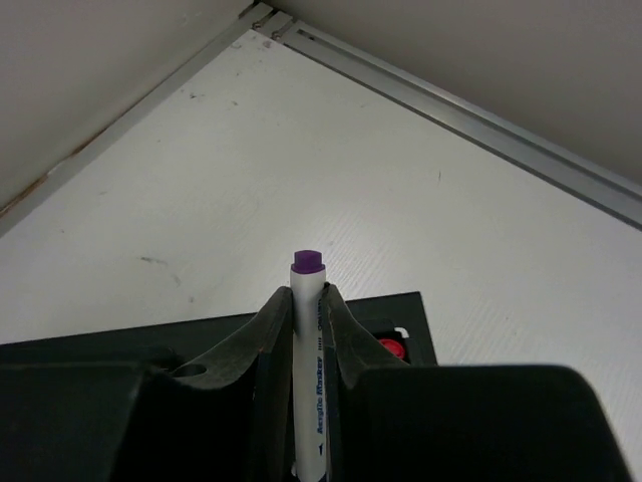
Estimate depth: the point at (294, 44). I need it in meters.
0.453 meters
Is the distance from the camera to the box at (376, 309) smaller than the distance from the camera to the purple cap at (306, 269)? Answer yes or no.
no
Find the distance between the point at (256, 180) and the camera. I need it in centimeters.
36.1 centimeters
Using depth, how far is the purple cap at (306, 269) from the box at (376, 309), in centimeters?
5.7 centimeters
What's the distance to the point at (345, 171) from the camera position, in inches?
14.4 inches
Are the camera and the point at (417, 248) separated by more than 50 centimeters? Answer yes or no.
no
